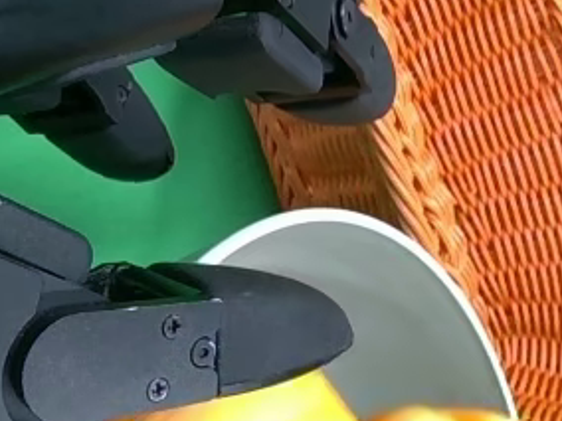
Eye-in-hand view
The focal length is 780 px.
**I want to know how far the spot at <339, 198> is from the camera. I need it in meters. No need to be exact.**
Roughly 0.31 m.

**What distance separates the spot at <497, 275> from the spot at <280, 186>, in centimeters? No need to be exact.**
Roughly 17 cm.

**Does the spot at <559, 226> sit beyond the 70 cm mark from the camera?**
No.

